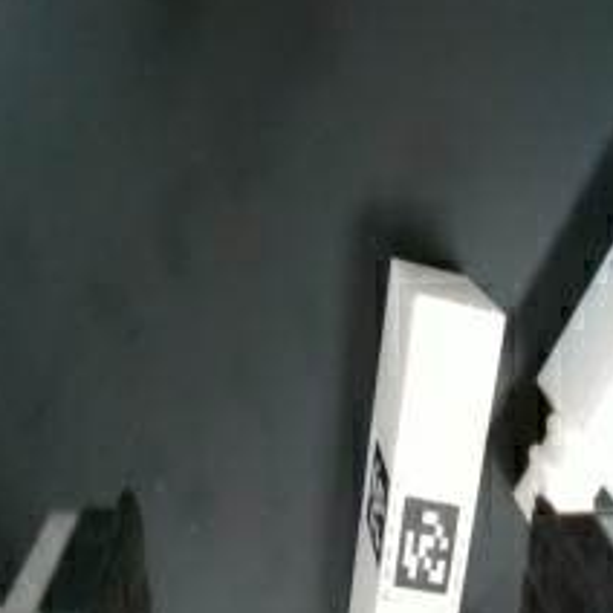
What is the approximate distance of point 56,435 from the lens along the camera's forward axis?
0.17 m

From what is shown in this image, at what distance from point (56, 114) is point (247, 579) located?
0.12 m

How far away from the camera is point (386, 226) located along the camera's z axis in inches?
6.74

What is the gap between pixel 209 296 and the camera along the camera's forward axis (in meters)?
0.17

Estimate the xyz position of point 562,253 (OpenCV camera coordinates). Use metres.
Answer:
(0.100, -0.012, 0.178)

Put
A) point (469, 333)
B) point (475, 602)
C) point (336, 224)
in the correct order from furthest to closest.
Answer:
point (475, 602), point (336, 224), point (469, 333)

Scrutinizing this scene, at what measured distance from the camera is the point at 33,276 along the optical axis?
16.3cm

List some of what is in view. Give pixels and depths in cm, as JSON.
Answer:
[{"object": "leg", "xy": [432, 446], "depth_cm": 15.3}]

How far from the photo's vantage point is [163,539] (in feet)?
0.60

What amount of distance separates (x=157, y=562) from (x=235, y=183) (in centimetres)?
9.1

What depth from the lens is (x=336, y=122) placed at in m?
0.16

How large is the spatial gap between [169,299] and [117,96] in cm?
4.3

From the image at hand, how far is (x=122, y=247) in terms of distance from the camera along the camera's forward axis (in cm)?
16.4

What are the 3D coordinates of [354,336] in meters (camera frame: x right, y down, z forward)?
(0.019, 0.007, 0.177)

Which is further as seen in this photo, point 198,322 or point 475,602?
point 475,602

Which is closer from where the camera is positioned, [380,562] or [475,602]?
[380,562]

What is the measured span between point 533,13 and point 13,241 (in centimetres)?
19.0

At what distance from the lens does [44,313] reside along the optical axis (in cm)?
16.5
